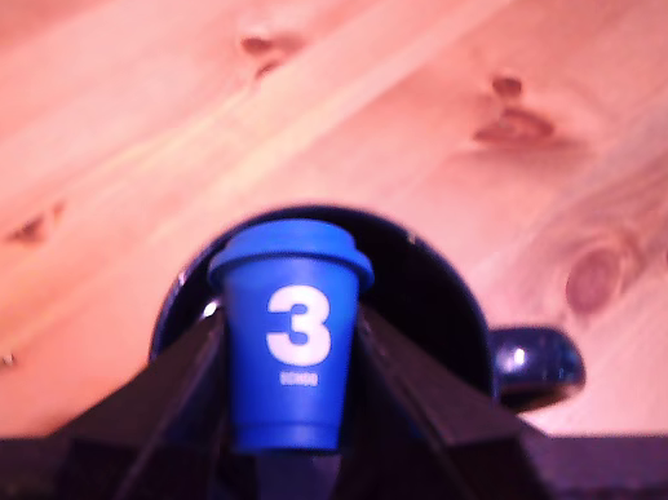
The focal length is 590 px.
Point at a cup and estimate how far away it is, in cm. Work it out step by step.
Pixel: (288, 279)
Edge pixels: (289, 220), (293, 449)
Size in pixels = √((293 − 289)² + (449 − 220)²) = 229 px
Physical size ≈ 4.1 cm
Depth = focal length × physical size ÷ size in pixels = 590 × 4.1 ÷ 229 = 10.6 cm
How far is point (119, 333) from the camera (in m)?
0.235
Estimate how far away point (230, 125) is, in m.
0.286
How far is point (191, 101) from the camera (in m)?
0.293
